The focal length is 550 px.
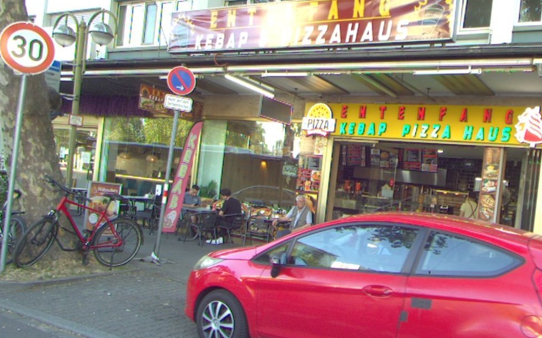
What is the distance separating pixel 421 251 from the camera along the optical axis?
4075 millimetres

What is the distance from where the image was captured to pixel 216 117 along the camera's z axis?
530 inches

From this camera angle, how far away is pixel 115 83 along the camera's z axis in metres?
14.0

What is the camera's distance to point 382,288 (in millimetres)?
4100

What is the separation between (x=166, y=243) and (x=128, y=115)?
15.2 ft

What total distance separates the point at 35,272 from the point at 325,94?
21.1 feet

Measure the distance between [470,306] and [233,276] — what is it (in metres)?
2.13

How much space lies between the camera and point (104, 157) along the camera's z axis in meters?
15.9

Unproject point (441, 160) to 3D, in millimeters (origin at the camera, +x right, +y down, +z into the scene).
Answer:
(5094, -277, 15900)

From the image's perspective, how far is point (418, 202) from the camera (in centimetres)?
1558

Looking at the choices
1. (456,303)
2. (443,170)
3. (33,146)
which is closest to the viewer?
(456,303)

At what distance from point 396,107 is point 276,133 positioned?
10.0ft

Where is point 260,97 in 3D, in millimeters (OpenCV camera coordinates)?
(-187, -1545, 12655)

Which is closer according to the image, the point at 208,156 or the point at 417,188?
the point at 208,156

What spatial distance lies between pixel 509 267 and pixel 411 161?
10.2 m

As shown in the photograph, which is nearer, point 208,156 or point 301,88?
point 301,88

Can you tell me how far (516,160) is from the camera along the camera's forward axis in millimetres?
14057

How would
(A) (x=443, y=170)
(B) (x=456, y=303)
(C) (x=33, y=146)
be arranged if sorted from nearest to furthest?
(B) (x=456, y=303)
(C) (x=33, y=146)
(A) (x=443, y=170)

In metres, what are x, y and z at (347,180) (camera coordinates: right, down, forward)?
(2.54, 0.35, 17.83)

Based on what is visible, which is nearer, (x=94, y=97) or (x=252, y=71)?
(x=252, y=71)

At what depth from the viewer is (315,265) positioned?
479 cm

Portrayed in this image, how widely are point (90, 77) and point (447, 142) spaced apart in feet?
26.2

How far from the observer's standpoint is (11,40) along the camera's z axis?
7.10 metres
